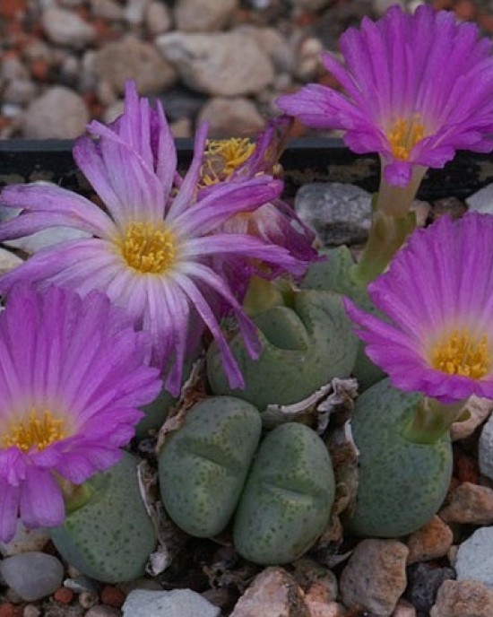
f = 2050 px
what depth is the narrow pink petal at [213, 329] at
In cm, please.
About 22.5 centimeters from the camera.
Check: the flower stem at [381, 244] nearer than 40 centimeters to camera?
Yes
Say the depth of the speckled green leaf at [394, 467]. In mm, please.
The camera is 244 millimeters from the speckled green leaf at [394, 467].
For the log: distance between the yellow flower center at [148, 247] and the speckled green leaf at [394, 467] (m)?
The distance is about 0.039 meters.
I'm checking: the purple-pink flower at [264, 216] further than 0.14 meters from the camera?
Yes
